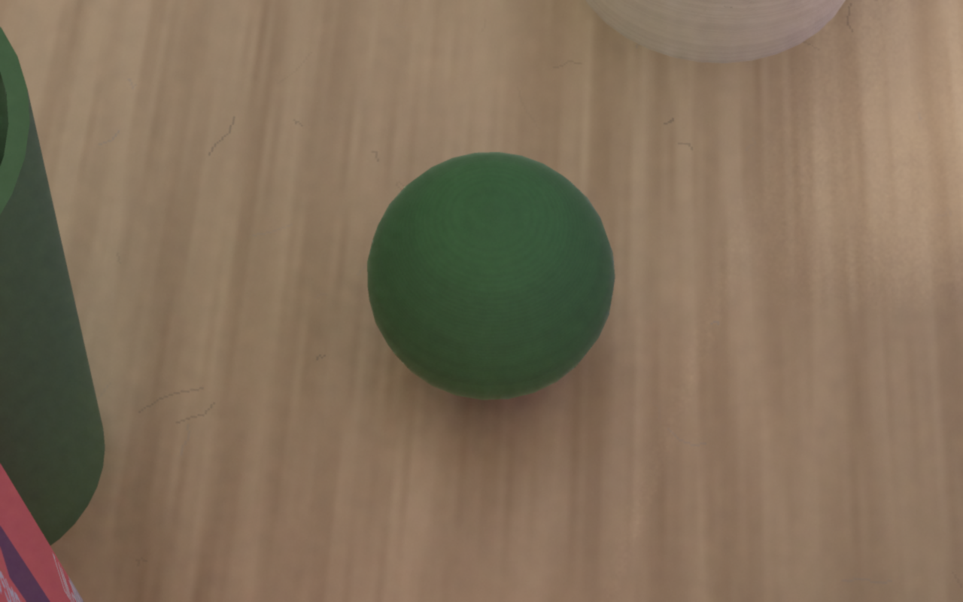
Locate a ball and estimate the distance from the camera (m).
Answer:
(490,275), 0.317 m

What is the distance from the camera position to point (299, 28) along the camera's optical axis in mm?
399

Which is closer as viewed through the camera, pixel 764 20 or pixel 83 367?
pixel 83 367

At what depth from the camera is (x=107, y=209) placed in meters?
0.376

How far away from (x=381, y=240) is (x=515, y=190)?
1.08 inches

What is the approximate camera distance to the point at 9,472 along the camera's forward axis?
0.301 meters

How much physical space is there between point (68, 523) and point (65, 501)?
0.010m

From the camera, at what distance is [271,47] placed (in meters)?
0.396

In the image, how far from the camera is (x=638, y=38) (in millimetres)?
394

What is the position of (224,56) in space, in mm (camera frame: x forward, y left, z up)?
(395, 57, 54)

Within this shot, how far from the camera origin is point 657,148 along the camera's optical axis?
383 millimetres

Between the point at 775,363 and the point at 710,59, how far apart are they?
0.246 feet

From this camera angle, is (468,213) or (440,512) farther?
(440,512)

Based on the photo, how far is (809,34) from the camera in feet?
1.297

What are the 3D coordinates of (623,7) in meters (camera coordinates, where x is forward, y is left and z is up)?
(0.386, -0.031, 0.064)

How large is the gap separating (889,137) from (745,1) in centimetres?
4.6

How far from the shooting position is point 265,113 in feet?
1.272

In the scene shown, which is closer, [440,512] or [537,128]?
[440,512]
